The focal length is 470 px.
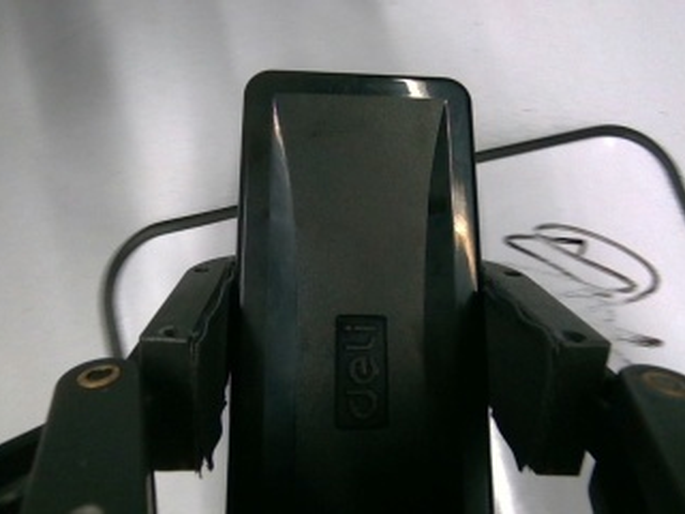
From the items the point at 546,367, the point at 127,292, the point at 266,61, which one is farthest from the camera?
the point at 266,61

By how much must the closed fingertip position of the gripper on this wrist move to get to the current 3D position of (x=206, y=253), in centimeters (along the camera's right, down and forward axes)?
(-3.4, -0.9, 0.3)

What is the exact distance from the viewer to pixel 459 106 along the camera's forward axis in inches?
3.59

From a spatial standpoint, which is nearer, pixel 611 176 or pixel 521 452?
pixel 521 452

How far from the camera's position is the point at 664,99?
0.494 ft

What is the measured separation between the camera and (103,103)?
12.1cm

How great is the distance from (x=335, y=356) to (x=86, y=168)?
0.09m

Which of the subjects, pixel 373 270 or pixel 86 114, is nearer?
pixel 373 270

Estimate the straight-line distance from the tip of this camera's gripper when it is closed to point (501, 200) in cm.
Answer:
5.3

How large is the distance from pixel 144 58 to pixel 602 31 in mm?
140

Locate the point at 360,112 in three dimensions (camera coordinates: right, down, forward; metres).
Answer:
(0.003, -0.027, 0.088)

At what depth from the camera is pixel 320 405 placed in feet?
0.26

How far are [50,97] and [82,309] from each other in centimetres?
5.9

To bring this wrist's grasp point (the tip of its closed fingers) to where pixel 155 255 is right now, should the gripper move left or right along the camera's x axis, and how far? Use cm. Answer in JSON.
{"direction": "left", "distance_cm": 4.6}

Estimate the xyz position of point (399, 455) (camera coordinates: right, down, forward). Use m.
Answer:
(0.009, 0.033, 0.078)

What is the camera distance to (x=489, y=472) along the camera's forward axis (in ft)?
0.26

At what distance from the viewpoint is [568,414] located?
0.214ft

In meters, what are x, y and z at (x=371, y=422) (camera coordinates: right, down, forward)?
(0.005, 0.028, 0.079)

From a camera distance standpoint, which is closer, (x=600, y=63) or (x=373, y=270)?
(x=373, y=270)

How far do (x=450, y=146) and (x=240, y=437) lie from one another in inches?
2.54

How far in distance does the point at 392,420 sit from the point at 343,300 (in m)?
0.02

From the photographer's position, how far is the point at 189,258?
0.375 feet

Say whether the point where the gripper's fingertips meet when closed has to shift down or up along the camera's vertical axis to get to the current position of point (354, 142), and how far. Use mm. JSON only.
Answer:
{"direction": "up", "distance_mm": 30}

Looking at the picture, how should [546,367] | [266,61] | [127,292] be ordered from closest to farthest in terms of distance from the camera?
[546,367]
[127,292]
[266,61]

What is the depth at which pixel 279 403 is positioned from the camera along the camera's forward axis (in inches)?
3.05

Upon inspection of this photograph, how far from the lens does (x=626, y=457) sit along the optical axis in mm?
58
